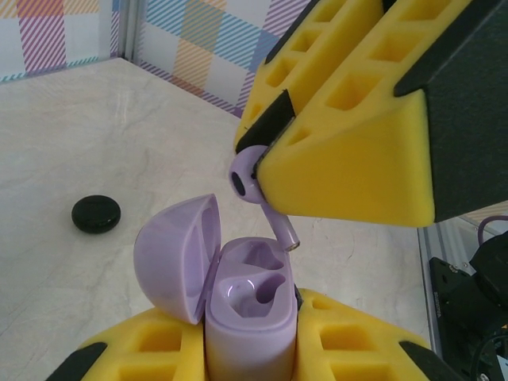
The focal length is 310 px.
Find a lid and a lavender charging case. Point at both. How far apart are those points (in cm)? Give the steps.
Lid: pixel (177, 246), depth ≈ 6.3 cm
Lavender charging case: pixel (239, 285), depth ≈ 7.4 cm
Difference in the image plane ≈ 1.6 cm
Depth difference = 7.4 - 6.3 = 1.1 cm
Total distance = √(difference in the image plane² + depth difference²) = √(1.6² + 1.1²) = 1.9 cm
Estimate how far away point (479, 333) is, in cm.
39.1
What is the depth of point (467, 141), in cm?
6.1
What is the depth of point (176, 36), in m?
0.702
